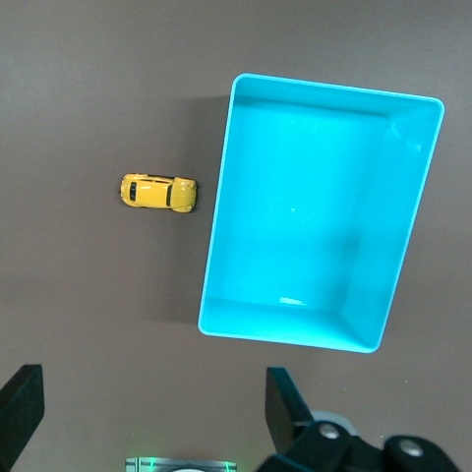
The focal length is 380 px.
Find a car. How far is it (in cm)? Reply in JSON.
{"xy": [143, 191], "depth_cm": 51.9}
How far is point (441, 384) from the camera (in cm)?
61.5
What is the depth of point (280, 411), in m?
0.12
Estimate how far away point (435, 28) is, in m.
0.49
